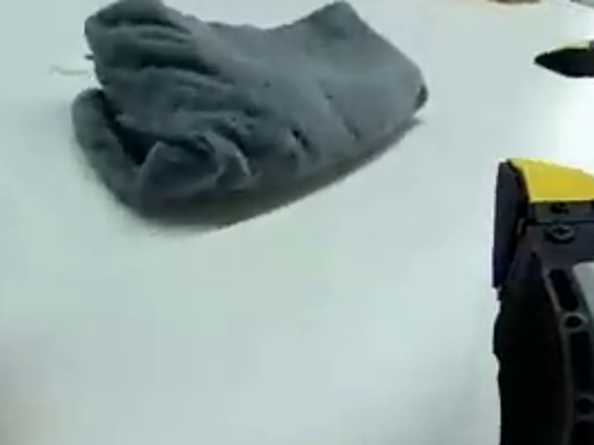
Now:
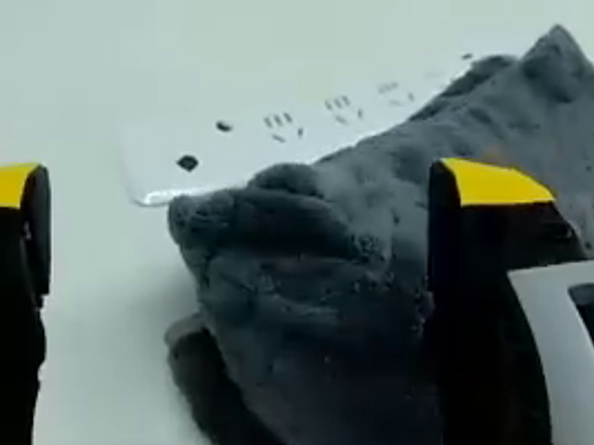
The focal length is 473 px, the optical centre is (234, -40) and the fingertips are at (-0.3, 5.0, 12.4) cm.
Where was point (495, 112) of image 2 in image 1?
[284, 39]
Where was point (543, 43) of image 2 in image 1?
[330, 7]
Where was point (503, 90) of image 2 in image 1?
[293, 28]
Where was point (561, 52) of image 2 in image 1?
[341, 12]
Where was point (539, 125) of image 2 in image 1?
[317, 50]
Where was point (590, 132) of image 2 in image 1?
[359, 58]
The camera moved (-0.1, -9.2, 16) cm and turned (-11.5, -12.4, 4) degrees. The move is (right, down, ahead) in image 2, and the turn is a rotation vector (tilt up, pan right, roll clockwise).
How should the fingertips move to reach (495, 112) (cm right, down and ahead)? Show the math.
Match in image 1: (284, 39)
Lens distortion: too large to triangulate
Depth ~ 18.6 cm
Right of the camera ~ 12.0 cm
Down from the camera ~ 7.0 cm
Offset = (right, down, depth) - fingertips = (12.0, 7.0, 18.6) - (-0.3, 5.0, 12.4) = (12.3, 2.0, 6.2) cm
Is that point where the fingertips would close? no
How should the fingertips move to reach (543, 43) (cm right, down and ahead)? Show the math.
Match in image 1: (330, 7)
Lens distortion: too large to triangulate
Depth ~ 21.5 cm
Right of the camera ~ 16.9 cm
Down from the camera ~ 4.5 cm
Offset = (right, down, depth) - fingertips = (16.9, 4.5, 21.5) - (-0.3, 5.0, 12.4) = (17.2, -0.5, 9.1) cm
Is that point where the fingertips would close? no
